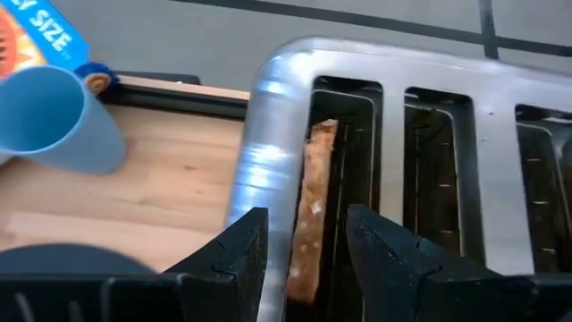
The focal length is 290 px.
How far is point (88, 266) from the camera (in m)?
0.282
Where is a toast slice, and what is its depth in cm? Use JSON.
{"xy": [314, 215], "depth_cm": 12.9}
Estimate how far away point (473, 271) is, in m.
0.059
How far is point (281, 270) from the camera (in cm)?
12.3
